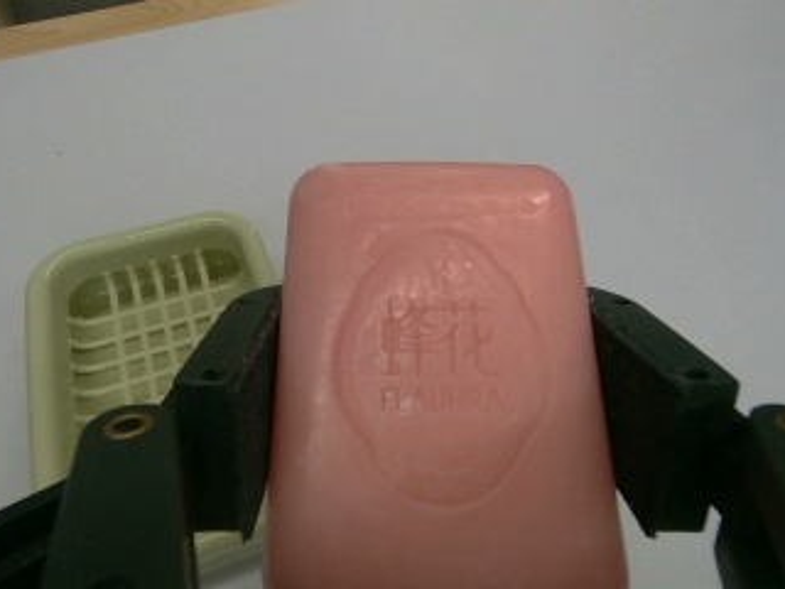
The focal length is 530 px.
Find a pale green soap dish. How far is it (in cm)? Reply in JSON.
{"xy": [145, 320], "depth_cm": 20.2}
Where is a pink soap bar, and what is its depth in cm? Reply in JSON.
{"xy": [440, 369], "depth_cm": 7.9}
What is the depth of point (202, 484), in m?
0.071
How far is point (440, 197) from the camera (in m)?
0.089
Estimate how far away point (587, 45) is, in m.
0.342
